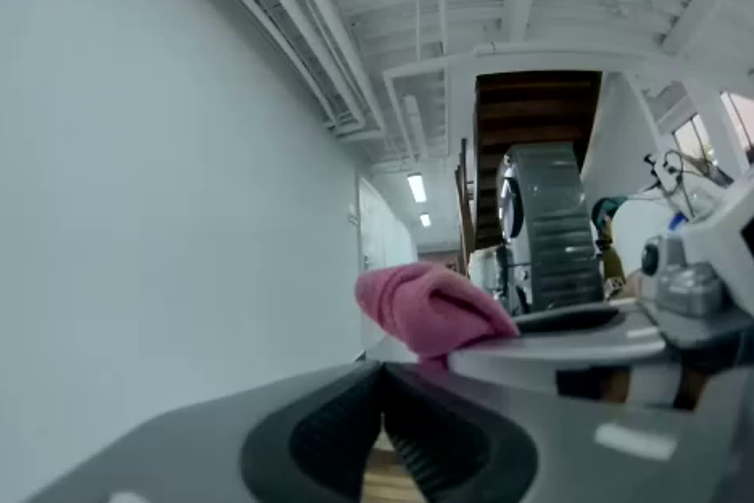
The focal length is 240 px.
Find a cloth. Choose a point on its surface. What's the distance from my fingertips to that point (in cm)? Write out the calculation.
Where the fingertips would meet: at (391, 354), depth ≈ 11.0 cm
Cloth: at (427, 307), depth ≈ 10.2 cm
Forward = object depth − fingertip depth = 10.2 − 11.0 = -0.8 cm
Right of the fingertips ≈ 1.5 cm
Down from the fingertips ≈ -2.6 cm
Distance = √(forward² + right² + down²) = √((-0.8)² + 1.5² + (-2.6)²) = 3.1 cm
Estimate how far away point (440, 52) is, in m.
1.577
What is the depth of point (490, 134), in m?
2.062
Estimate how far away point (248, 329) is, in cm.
98.7
